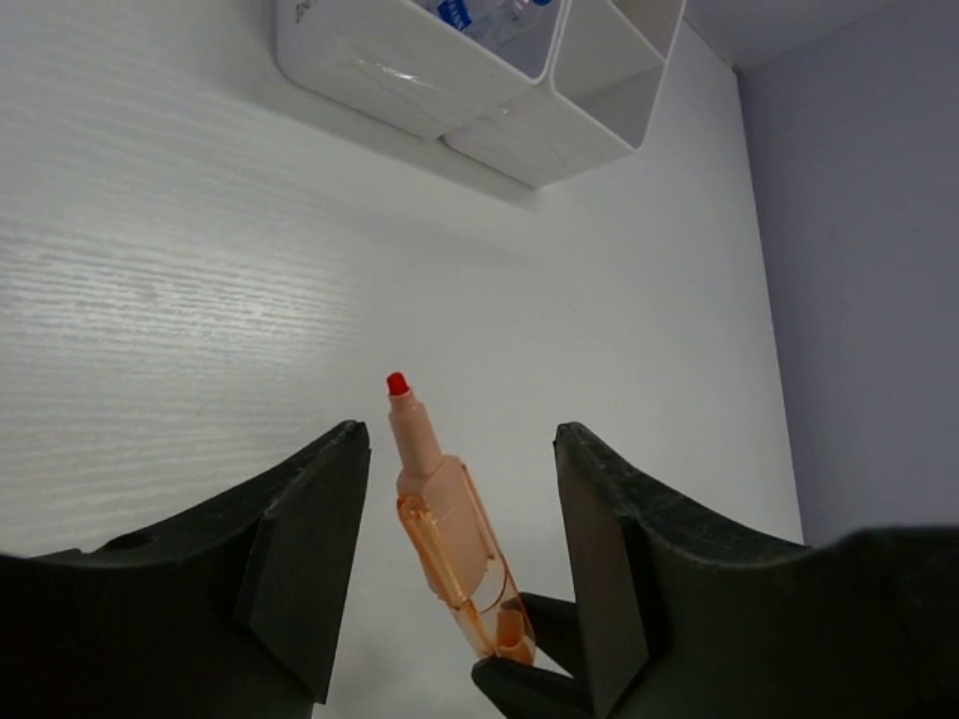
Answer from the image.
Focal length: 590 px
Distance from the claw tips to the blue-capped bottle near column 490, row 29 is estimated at 6.9 inches.
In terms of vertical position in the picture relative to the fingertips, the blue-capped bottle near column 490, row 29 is further up.
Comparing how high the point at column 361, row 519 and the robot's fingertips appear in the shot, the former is lower.
